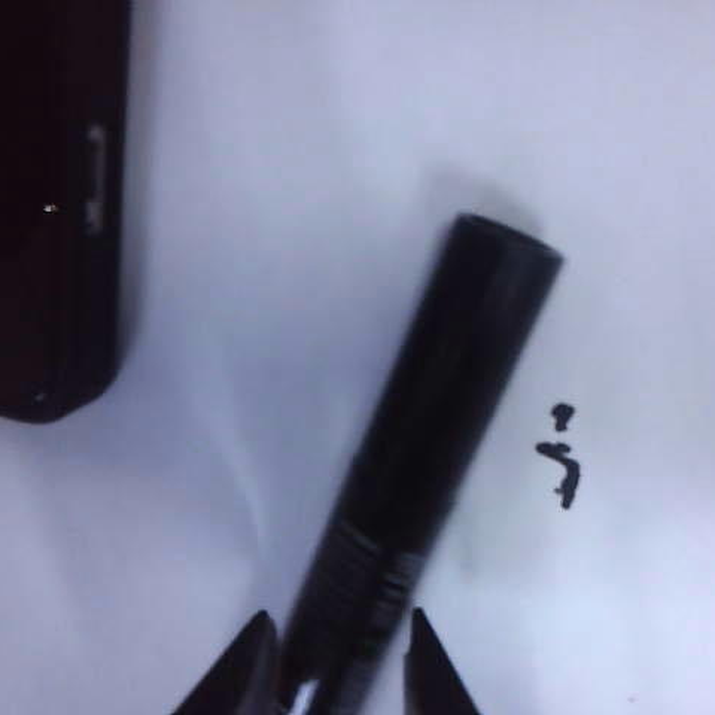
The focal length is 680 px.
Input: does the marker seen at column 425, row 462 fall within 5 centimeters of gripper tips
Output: Yes
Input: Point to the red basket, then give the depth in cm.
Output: I'd need a view that shows the red basket, and this one doesn't.
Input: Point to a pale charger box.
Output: I can't spot any pale charger box.
